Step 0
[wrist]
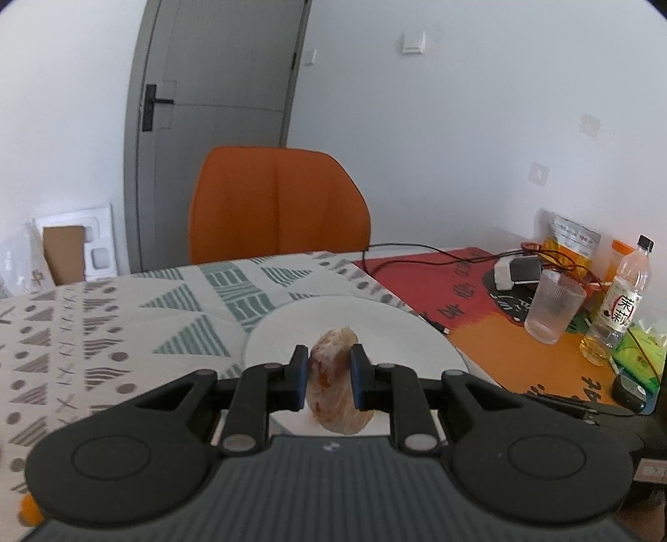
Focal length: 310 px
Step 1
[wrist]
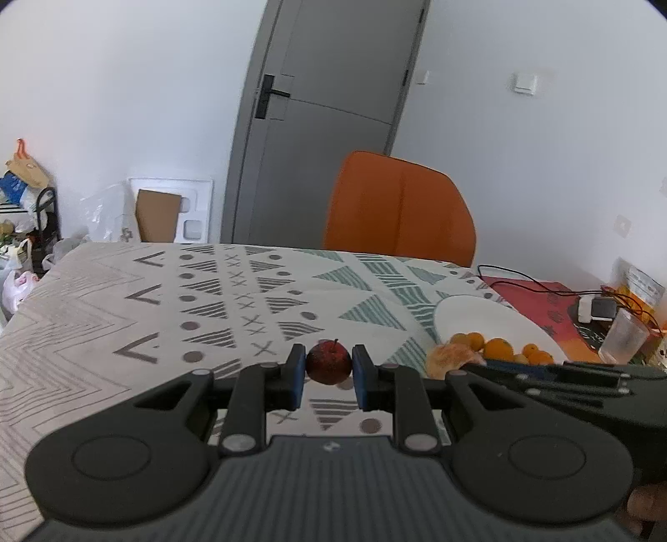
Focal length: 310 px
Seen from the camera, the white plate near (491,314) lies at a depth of 381 mm.
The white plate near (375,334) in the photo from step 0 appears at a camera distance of 329 mm.
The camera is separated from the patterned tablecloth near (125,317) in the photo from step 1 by 254 mm.
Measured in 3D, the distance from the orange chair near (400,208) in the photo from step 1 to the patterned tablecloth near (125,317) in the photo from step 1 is 712 mm.
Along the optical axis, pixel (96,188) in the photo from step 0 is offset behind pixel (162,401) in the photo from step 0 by 1056 mm.
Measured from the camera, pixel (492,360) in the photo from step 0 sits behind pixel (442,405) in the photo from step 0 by 255 mm.
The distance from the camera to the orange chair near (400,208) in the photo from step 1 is 807 mm.
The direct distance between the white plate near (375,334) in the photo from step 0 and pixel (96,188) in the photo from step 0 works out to 1511 mm.
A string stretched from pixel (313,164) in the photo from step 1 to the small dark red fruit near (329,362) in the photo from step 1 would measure 1587 mm.
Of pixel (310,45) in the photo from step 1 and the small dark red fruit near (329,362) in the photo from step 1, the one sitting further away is pixel (310,45) in the photo from step 1.
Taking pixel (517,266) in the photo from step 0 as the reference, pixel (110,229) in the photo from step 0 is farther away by 717 mm.
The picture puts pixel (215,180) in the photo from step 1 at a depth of 1445 mm.
